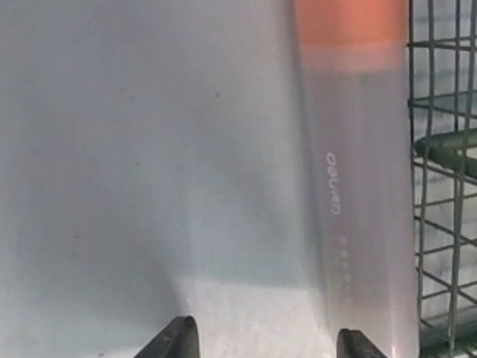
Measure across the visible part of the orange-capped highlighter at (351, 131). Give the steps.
Real span ≈ 2.0 cm
Edges: (309, 133), (406, 129)
Apparent span = √((406 − 309)² + (133 − 129)²) = 97 px
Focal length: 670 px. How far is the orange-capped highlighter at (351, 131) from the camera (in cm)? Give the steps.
Distance from the camera = focal length × real span ÷ apparent span = 670 × 2.0 ÷ 97 = 13.8 cm
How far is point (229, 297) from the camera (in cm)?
15.5
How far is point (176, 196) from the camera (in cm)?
14.2
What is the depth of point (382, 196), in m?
0.142
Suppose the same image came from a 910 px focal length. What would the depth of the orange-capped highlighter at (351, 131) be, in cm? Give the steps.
Distance from the camera = focal length × real span ÷ apparent span = 910 × 2.0 ÷ 97 = 18.8 cm
